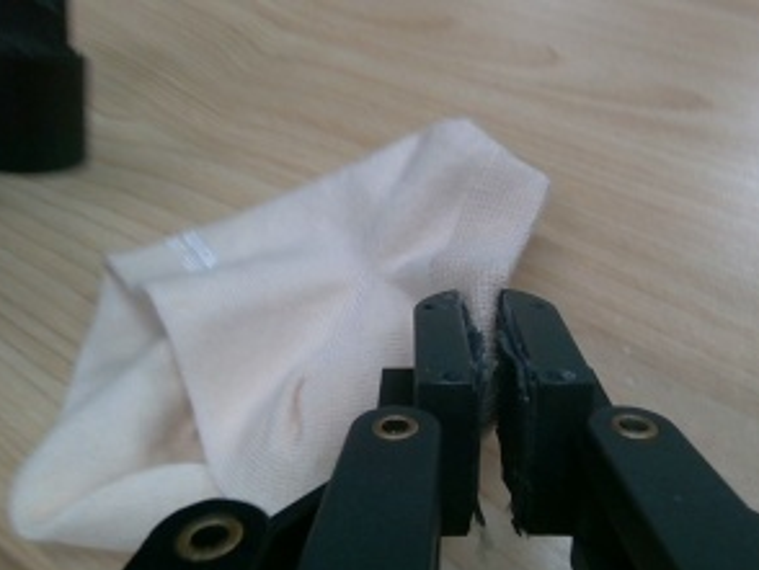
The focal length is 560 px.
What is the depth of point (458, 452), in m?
0.075
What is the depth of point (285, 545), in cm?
5.9
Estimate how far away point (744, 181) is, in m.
0.154
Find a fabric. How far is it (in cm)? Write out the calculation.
Location: (251, 328)
Endpoints: (39, 446), (520, 252)
Apparent size = sqrt((520 - 39)**2 + (446 - 252)**2) = 519 px
True size ~ 9.9 cm
Depth = focal length * true size / apparent size = 560 * 9.9 / 519 = 10.7 cm
